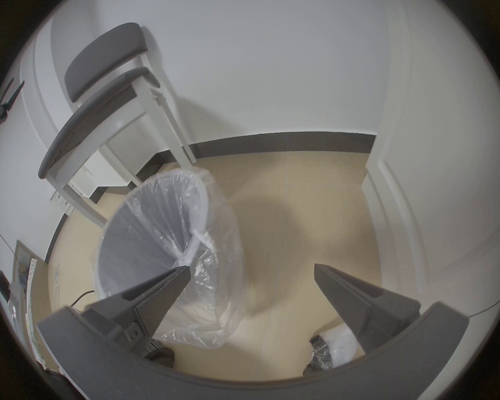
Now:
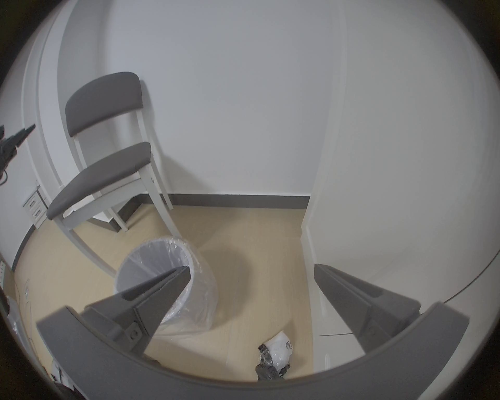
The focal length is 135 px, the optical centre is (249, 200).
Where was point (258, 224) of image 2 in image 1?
[304, 168]
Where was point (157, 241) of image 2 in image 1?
[158, 177]
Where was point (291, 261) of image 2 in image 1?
[353, 214]
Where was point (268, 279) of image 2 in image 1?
[324, 238]
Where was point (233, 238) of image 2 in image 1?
[272, 185]
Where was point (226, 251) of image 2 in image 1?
[264, 202]
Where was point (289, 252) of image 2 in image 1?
[350, 203]
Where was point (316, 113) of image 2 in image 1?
out of view
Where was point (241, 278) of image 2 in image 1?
[286, 237]
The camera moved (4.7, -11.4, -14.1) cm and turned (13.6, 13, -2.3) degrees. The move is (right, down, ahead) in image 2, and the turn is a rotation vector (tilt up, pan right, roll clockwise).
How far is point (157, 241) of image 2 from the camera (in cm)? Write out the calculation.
Match in image 1: (158, 177)
Lens distortion: too large to triangulate
Depth by eye ≈ 31.2 cm
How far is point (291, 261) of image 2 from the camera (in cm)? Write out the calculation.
Match in image 1: (353, 214)
Lens distortion: too large to triangulate
Depth by eye ≈ 50.6 cm
